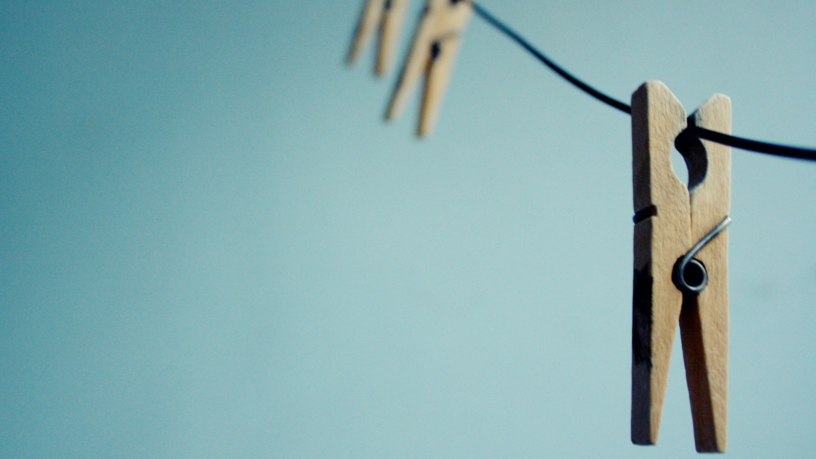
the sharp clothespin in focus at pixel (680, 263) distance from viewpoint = 16.1 centimetres
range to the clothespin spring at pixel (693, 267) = 16.2 centimetres
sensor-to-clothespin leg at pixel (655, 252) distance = 16.0 centimetres
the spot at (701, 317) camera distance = 16.4 centimetres
